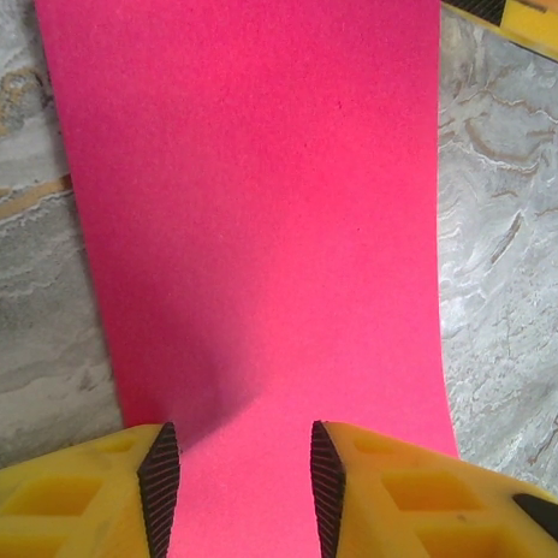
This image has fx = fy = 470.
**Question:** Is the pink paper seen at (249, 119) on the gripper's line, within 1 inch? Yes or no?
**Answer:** No.

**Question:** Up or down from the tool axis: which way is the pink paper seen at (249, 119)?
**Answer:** Up.

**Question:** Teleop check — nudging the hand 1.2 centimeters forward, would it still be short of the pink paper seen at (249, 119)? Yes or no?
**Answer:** Yes.

